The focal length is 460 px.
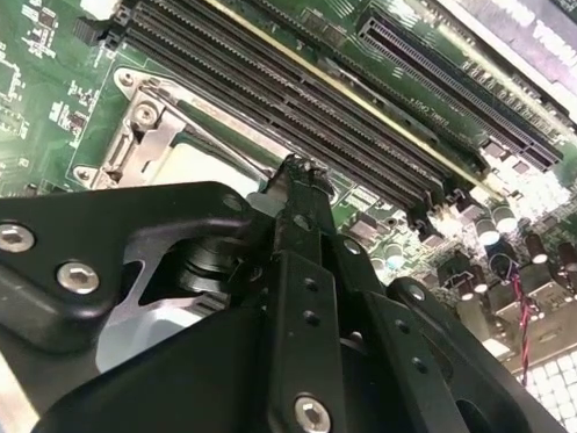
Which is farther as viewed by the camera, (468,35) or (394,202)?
(394,202)

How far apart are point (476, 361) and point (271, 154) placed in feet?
0.370

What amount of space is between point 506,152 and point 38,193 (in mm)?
205

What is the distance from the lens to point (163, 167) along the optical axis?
188 mm

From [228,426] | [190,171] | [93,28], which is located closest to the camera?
[228,426]

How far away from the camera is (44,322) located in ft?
0.211

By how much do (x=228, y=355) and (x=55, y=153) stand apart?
0.528 feet

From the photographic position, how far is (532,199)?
0.194m

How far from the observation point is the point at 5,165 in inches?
7.96

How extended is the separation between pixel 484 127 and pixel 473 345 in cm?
8.8

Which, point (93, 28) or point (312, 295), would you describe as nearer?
point (312, 295)

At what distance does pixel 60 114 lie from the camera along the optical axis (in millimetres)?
182

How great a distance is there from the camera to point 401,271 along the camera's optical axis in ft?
0.749

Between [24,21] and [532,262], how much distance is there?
0.763 feet

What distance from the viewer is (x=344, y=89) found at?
0.132 m

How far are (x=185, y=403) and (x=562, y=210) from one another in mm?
188

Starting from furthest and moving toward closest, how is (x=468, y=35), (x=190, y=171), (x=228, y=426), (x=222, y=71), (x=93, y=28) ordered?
(x=190, y=171) > (x=222, y=71) > (x=93, y=28) > (x=468, y=35) > (x=228, y=426)

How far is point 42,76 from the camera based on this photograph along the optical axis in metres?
0.171

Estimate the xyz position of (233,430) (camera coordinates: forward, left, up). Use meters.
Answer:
(0.063, 0.008, -0.029)

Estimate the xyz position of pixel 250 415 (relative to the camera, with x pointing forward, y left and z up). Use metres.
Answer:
(0.066, 0.006, -0.028)

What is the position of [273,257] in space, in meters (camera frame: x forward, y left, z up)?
(0.100, 0.003, -0.009)

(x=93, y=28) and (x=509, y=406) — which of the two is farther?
(x=93, y=28)

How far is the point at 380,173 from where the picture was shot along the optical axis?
0.629ft
